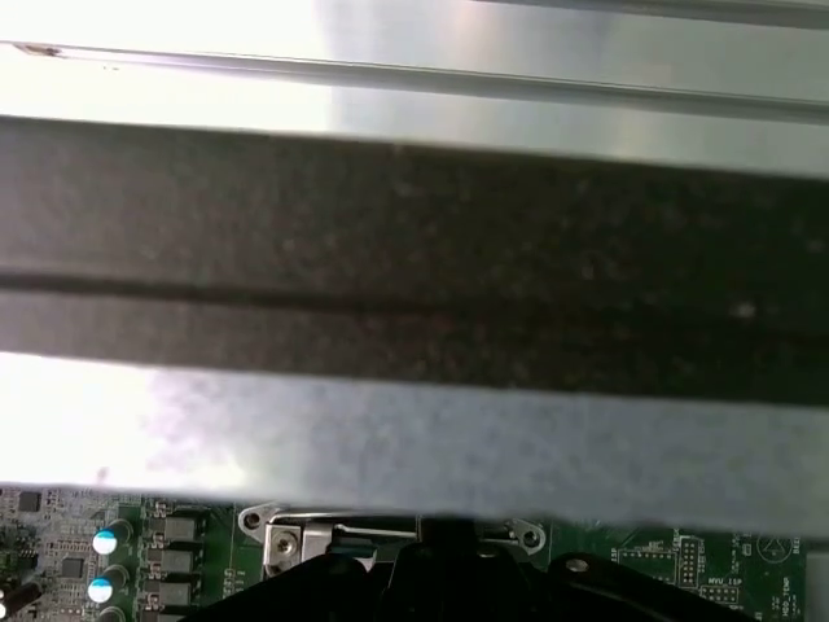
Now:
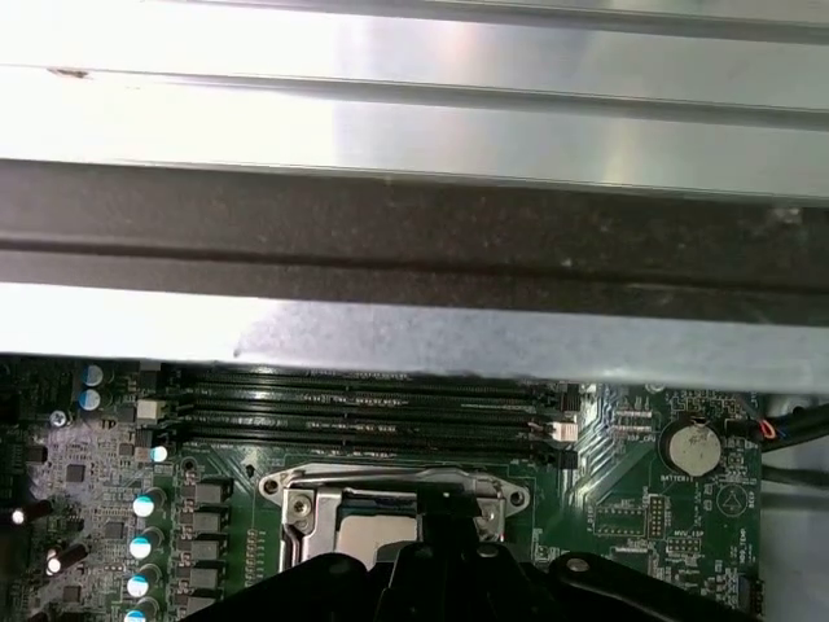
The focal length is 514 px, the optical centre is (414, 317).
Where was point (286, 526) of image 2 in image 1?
[268, 567]
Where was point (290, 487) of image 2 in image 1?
[274, 523]
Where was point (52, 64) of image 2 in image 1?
[19, 40]
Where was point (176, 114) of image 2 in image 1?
[157, 99]
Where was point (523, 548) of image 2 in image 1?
hidden
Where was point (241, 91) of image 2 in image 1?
[230, 74]
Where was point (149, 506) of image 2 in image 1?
[112, 542]
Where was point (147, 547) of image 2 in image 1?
[108, 590]
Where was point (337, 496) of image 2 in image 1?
[327, 534]
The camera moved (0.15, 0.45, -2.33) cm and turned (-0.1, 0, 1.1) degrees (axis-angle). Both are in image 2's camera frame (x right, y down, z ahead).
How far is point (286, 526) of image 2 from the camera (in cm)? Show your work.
In image 1: (268, 567)
Lens distortion: small
Without the rotation = (268, 567) rotated by (0.1, 0, -1.1) degrees = (273, 569)
Disparity in y = 569 - 526 = 43 px
Pixels from centre = 569 - 317 = 252 px
Depth = (focal length · move down - pixels from centre · move ahead) / disparity = (514 · 0.45 - 252 · (-2.33)) / 43 = (231.3 - (-587.16)) / 43 = 818.46 / 43 = 19.0 cm
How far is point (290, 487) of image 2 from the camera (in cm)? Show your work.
In image 1: (274, 523)
Lens distortion: small
Without the rotation = (274, 523) rotated by (0.1, 0, -1.1) degrees = (278, 525)
Disparity in y = 525 - 487 = 38 px
Pixels from centre = 525 - 317 = 208 px
Depth = (focal length · move down - pixels from centre · move ahead) / disparity = (514 · 0.45 - 208 · (-2.33)) / 38 = (231.3 - (-484.64)) / 38 = 715.94 / 38 = 18.8 cm
